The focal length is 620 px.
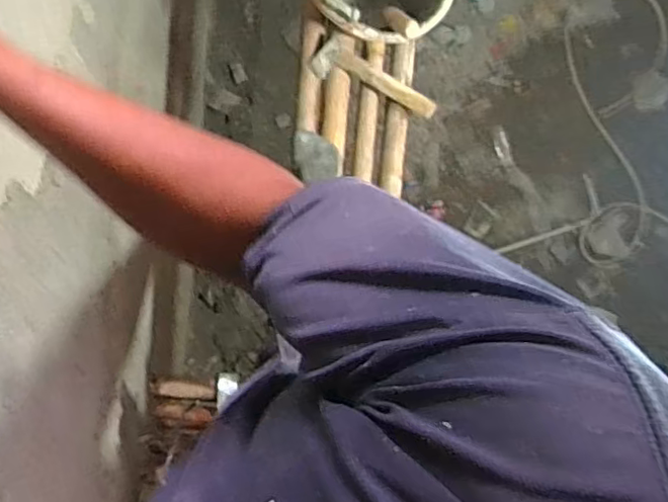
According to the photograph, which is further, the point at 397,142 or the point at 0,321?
the point at 397,142

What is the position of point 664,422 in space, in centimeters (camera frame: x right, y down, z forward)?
(10.9, 5.7, 21.1)

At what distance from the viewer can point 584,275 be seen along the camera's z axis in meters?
2.728

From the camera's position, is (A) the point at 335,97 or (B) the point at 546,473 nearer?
(B) the point at 546,473

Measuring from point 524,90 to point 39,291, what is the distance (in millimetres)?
2303

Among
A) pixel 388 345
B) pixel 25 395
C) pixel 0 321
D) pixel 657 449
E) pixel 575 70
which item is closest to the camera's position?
pixel 657 449

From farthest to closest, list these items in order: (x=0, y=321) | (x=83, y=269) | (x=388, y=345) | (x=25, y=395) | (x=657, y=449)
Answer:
1. (x=83, y=269)
2. (x=25, y=395)
3. (x=0, y=321)
4. (x=388, y=345)
5. (x=657, y=449)

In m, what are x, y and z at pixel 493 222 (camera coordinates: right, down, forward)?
(0.664, -0.120, 2.650)

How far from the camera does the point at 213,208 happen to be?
391mm

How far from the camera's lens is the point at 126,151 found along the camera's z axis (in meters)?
0.383

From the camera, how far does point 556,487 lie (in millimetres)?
207

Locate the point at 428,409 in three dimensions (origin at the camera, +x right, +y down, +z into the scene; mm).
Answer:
(36, 61, 242)

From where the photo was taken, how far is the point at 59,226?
2.633 ft

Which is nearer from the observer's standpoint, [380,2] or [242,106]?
[380,2]

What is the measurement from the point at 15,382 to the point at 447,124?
2.197 metres

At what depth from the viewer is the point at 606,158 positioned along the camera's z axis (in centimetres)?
266.2

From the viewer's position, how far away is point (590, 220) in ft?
8.197

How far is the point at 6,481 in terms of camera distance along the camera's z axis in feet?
2.230

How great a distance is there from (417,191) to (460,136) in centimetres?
29.4

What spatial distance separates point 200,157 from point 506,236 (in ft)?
7.856

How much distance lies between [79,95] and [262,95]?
2.285 meters

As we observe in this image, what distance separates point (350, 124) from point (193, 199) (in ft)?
3.067

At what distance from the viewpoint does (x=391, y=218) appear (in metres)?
0.356
